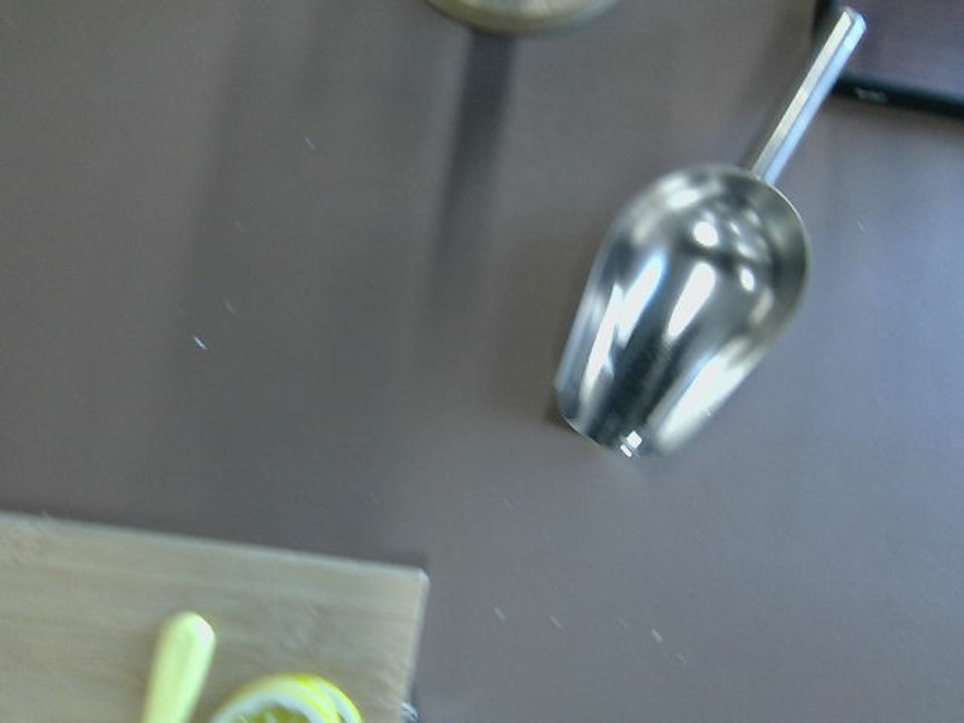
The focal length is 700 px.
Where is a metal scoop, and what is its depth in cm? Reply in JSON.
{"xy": [695, 286], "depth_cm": 34.3}
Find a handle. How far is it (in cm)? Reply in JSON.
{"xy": [186, 640], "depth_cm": 31.5}
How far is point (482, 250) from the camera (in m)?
0.366
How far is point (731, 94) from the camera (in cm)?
38.4
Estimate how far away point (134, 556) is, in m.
0.325
